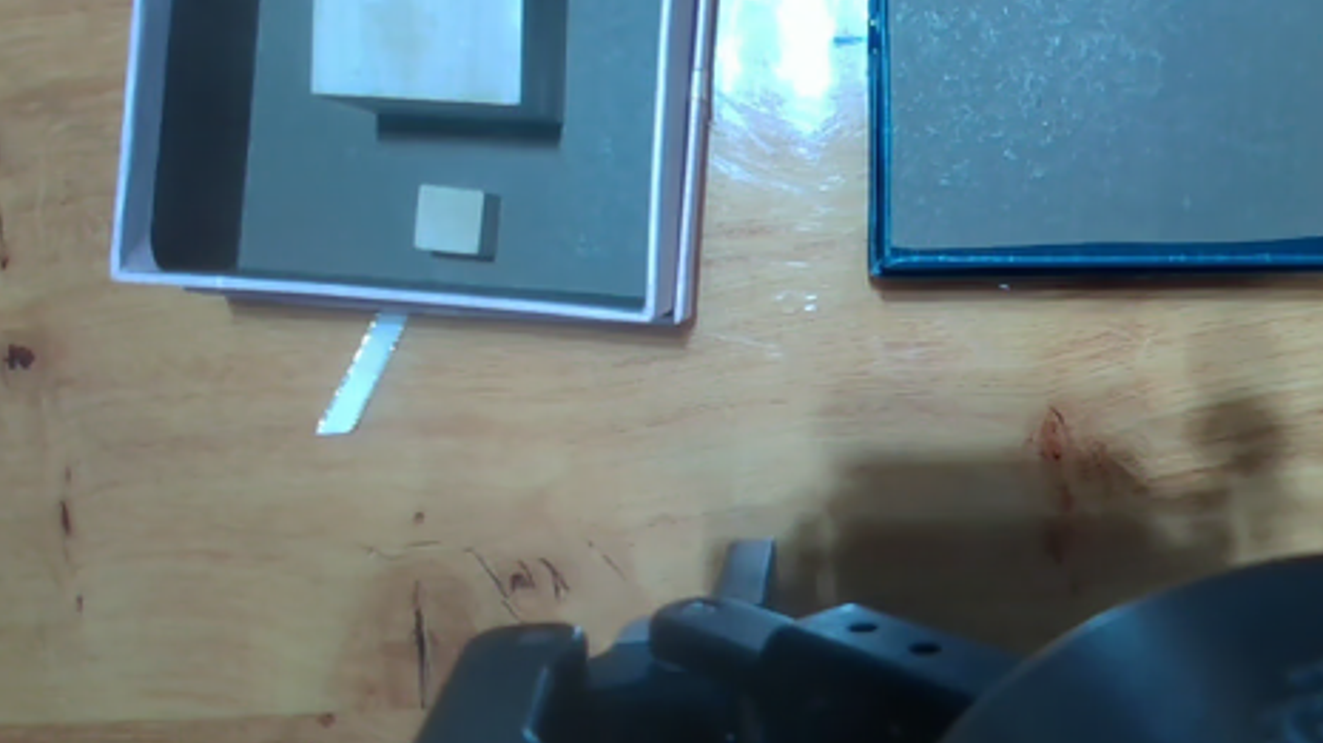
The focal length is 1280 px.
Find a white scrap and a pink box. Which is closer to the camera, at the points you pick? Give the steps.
White scrap: at (359, 380), depth ≈ 42.5 cm
Pink box: at (143, 72), depth ≈ 35.0 cm
Depths: 35.0 < 42.5
Closer: pink box
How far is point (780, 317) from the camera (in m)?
0.43
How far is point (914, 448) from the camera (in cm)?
42.6
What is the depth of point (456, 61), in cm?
35.7
